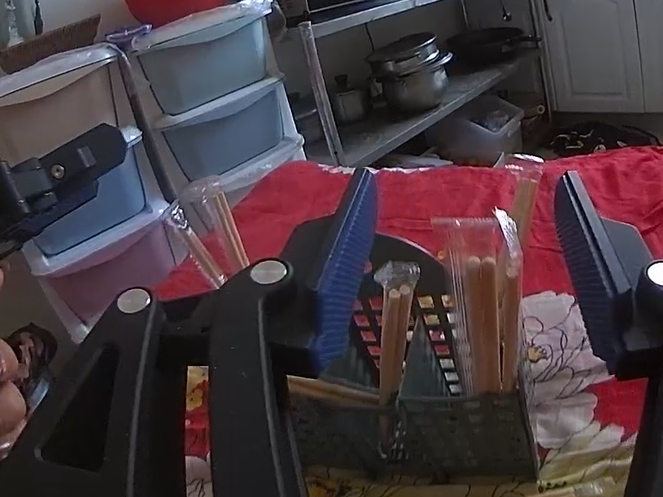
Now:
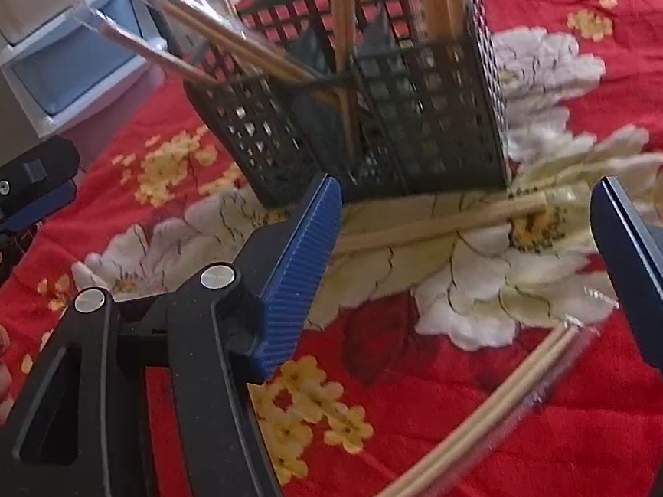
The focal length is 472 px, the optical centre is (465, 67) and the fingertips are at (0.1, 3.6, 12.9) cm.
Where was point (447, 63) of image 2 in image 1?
[491, 406]
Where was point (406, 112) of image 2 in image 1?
[446, 433]
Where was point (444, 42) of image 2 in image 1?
[491, 395]
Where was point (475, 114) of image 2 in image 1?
[513, 437]
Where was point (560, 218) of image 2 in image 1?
out of view
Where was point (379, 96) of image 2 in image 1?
[421, 423]
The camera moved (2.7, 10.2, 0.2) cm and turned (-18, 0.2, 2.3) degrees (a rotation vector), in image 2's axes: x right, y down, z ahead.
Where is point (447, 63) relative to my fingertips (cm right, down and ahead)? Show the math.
Match in image 1: (491, 406)
Lens distortion: too large to triangulate
Depth ≈ 22.4 cm
Right of the camera = (x - centre x) · depth / focal length = (447 - 465) · 22.4 / 472 = -0.9 cm
Down from the camera = (y - centre y) · depth / focal length = (63 - 67) · 22.4 / 472 = -0.2 cm
From the fingertips = (right, down, depth) - fingertips = (-0.9, -0.2, 22.4) - (0.1, 3.6, 12.9) = (-1.0, -3.8, 9.5) cm
Between the fingers? no
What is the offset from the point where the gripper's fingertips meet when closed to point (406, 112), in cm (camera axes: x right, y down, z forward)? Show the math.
Match in image 1: (446, 433)
Lens distortion: too large to triangulate
Depth ≈ 24.2 cm
Right of the camera = (x - centre x) · depth / focal length = (406 - 465) · 24.2 / 472 = -3.0 cm
Down from the camera = (y - centre y) · depth / focal length = (112 - 67) · 24.2 / 472 = 2.3 cm
From the fingertips = (right, down, depth) - fingertips = (-3.0, 2.3, 24.2) - (0.1, 3.6, 12.9) = (-3.1, -1.3, 11.3) cm
Between the fingers? no
